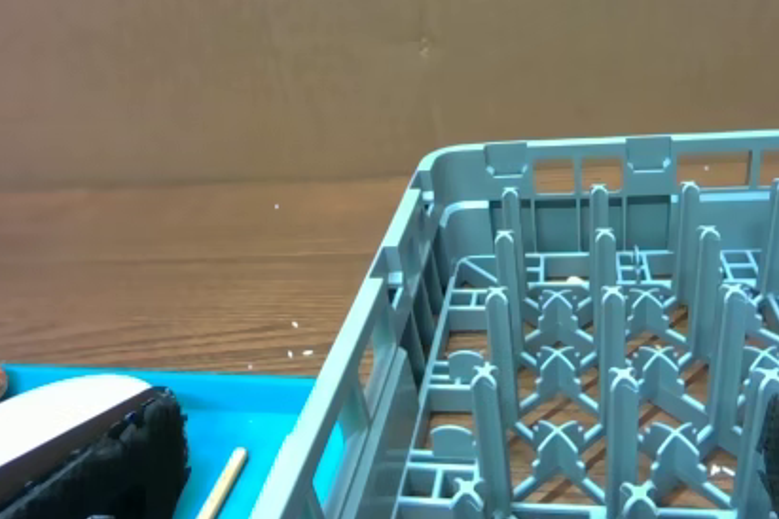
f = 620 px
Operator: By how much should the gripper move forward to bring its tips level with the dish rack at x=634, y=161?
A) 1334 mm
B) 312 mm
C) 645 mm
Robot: B)
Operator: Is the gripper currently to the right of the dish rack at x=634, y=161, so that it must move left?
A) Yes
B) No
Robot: B)
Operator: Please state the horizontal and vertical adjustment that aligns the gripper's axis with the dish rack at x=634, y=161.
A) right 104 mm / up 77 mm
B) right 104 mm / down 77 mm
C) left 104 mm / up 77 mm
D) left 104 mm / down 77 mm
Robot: B)
